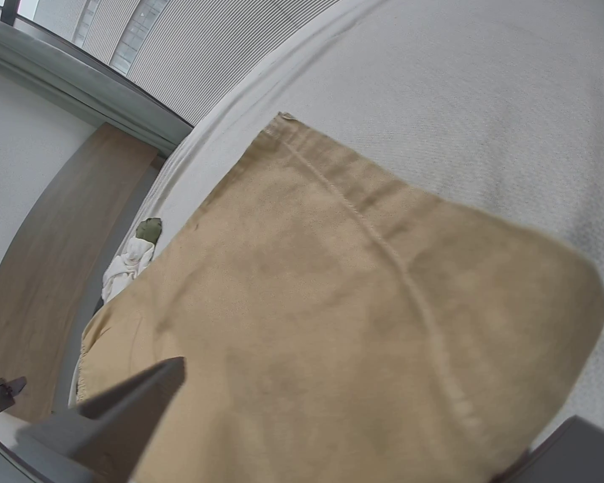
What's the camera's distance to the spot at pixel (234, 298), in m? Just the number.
0.117
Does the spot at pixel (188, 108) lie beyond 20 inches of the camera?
Yes.
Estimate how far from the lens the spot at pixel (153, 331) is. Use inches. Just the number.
6.2
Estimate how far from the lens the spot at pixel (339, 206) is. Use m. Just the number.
0.099
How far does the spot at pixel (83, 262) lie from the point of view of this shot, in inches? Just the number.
25.3
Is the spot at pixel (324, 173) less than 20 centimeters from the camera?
Yes.
